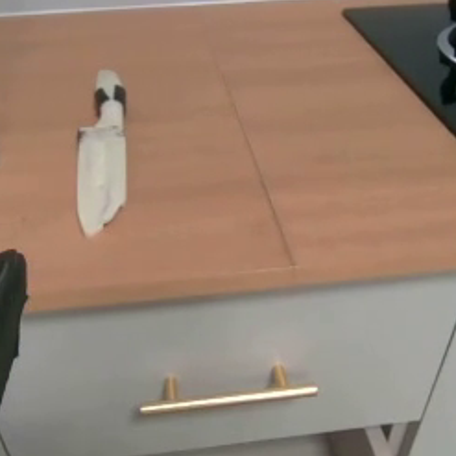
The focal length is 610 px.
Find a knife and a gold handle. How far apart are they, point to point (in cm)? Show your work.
Knife: at (102, 163), depth ≈ 43.3 cm
Gold handle: at (226, 396), depth ≈ 43.0 cm
Gap across the image ≈ 18.6 cm
Depth gap = 43.3 - 43.0 = 0.3 cm
Distance = √(gap across the image² + depth gap²) = √(18.6² + 0.3²) = 18.6 cm
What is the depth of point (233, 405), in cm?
42.7
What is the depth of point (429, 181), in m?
0.422
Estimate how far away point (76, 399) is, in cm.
43.3
